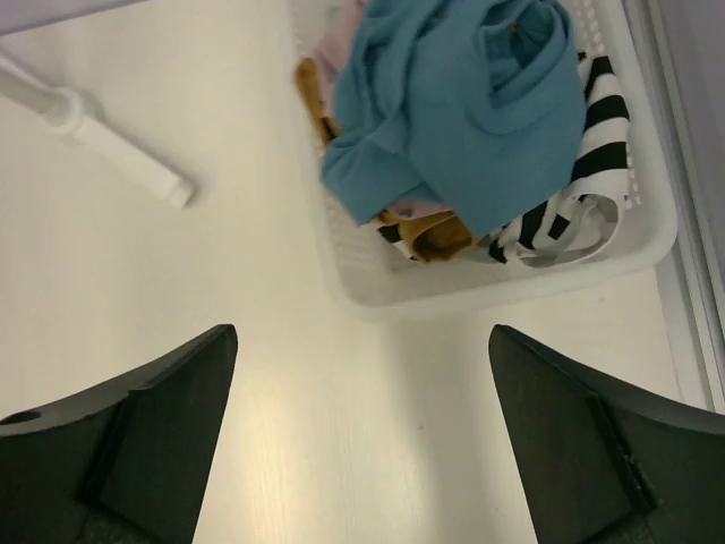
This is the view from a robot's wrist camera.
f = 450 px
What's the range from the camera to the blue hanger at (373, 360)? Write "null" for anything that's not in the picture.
null

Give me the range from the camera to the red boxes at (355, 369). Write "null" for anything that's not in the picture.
null

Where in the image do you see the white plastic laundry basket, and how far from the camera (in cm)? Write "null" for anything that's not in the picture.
(510, 289), 33.5 centimetres

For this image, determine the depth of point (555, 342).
Roughly 42.4 centimetres.

